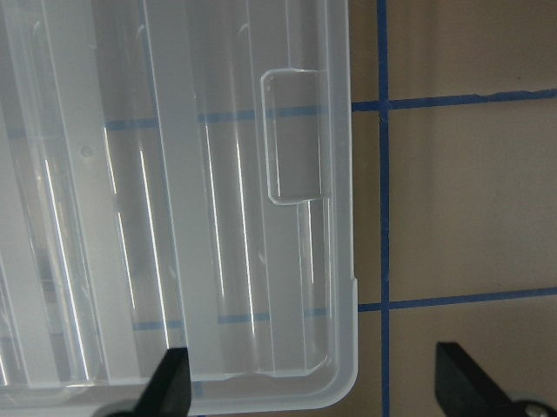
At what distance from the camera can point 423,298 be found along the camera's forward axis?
1.612ft

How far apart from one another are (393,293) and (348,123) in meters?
0.30

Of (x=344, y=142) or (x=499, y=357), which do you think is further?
(x=499, y=357)

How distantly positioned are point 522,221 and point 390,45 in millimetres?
259

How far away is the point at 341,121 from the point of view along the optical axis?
250 mm

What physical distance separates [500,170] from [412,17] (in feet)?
0.65

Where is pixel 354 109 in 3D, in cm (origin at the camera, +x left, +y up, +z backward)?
(-7.7, 10.4, -43.7)

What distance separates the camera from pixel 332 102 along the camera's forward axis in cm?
27.0

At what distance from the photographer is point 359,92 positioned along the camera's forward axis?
43.4cm

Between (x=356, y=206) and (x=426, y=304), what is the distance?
0.15 m

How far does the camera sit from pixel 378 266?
0.48 metres

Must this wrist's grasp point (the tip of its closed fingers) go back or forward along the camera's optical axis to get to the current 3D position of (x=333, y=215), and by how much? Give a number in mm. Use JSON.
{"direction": "forward", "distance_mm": 109}

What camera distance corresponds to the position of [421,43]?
424 millimetres

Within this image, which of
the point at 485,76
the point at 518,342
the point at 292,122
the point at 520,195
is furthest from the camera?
the point at 518,342

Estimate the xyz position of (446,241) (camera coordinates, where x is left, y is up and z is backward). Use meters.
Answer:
(-0.193, -0.042, -0.475)

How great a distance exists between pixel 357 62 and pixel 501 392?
37.3 cm

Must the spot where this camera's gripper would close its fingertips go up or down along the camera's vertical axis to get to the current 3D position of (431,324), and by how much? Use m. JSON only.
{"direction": "down", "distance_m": 0.088}

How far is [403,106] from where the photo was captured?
0.44m

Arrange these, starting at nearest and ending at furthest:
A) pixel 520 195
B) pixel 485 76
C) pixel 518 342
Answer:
pixel 485 76, pixel 520 195, pixel 518 342

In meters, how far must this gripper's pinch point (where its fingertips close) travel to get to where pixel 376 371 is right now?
0.40

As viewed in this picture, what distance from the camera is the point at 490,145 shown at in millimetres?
451

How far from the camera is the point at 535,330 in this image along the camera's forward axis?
0.51m

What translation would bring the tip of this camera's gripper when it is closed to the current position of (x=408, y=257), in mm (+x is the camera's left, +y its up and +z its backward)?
(-138, -2, -319)

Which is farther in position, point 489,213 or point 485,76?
point 489,213

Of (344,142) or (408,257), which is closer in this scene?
(344,142)

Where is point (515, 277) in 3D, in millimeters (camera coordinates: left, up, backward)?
(-283, -88, -490)

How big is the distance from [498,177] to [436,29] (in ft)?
0.59
